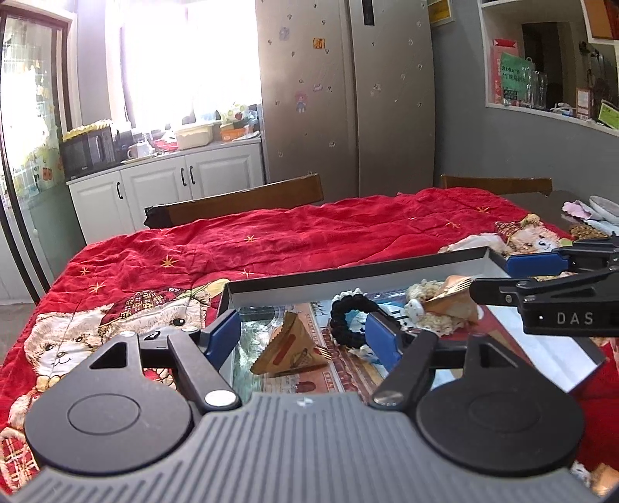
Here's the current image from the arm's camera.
Give the depth of the point at <430, 323> relative to the camera.
Answer:
24.2 centimeters
Does the camera see the point at <467, 172> at a greater distance than the point at <488, 206>?
Answer:
yep
Guess how far the point at <375, 480> is from the lens.
Answer:
3.6 centimeters
Estimate depth: the point at <510, 117>.
Answer:
91.6 centimeters
is the point at <145, 139> further away than 250 centimeters from cam
Answer:
nope
Distance of the point at <353, 108> from the lens?
Answer:
125.7 centimeters
The point at <488, 206> to the point at <510, 117>, how far?
Answer:
79.0 centimeters
